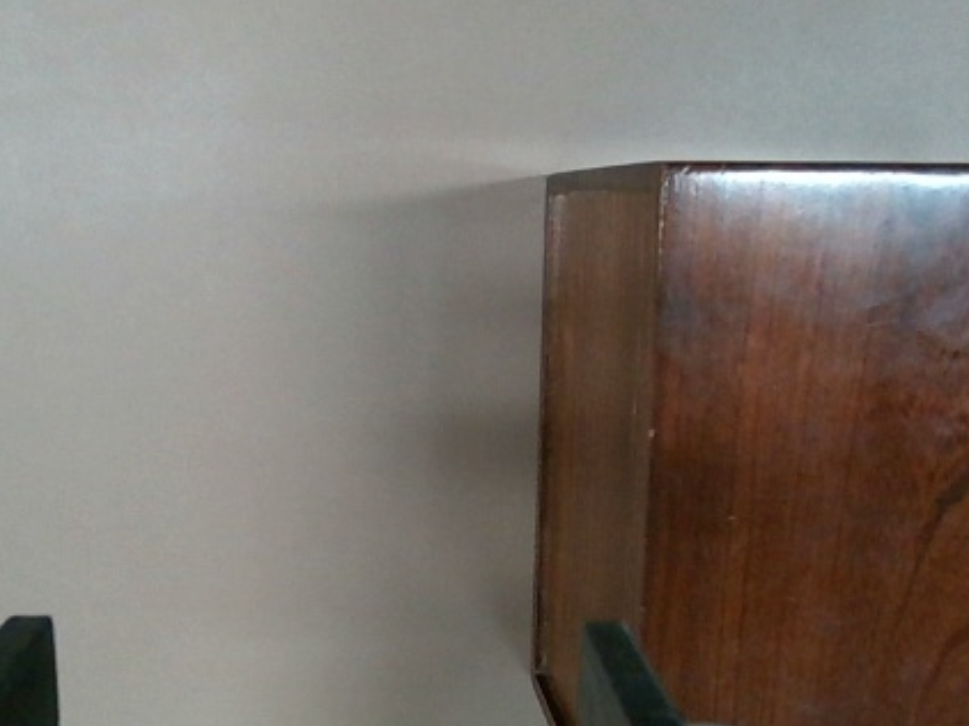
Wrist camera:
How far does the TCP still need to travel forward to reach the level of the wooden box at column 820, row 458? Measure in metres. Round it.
0.22 m
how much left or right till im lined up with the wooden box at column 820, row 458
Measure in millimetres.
Right by 204 mm
